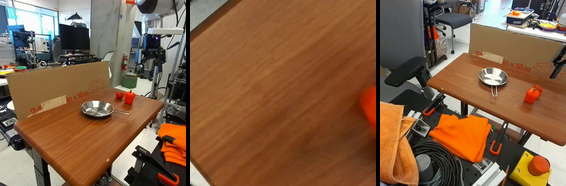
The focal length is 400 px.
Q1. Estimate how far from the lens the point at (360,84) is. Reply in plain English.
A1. Around 320 millimetres.

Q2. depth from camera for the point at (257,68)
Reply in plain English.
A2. Close to 311 millimetres.

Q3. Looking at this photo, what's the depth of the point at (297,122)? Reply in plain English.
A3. It's 319 millimetres away.

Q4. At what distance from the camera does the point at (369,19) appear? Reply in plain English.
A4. Around 314 millimetres.

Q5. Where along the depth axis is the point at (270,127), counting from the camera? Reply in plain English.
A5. About 318 millimetres.

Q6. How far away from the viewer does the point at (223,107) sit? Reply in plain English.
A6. Somewhere near 312 millimetres.

